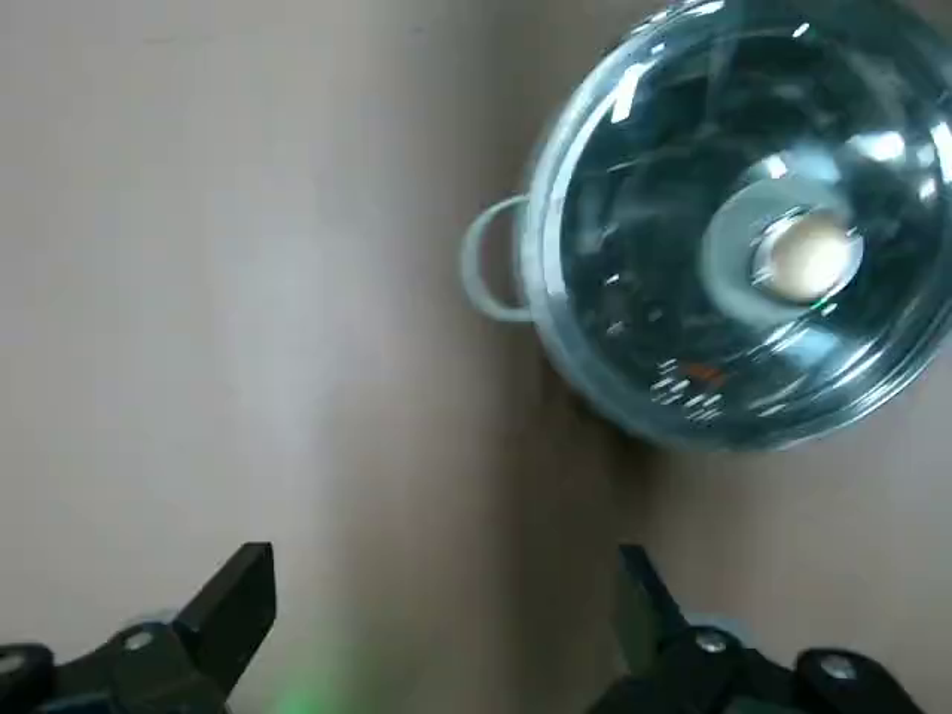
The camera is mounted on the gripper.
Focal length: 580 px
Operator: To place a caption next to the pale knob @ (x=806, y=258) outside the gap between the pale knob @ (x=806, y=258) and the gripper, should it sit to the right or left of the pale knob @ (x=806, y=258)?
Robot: Right
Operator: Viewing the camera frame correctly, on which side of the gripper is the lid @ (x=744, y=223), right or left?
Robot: Right
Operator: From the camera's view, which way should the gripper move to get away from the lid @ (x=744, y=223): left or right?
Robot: Left
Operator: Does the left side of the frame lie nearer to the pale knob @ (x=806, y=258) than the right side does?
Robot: No
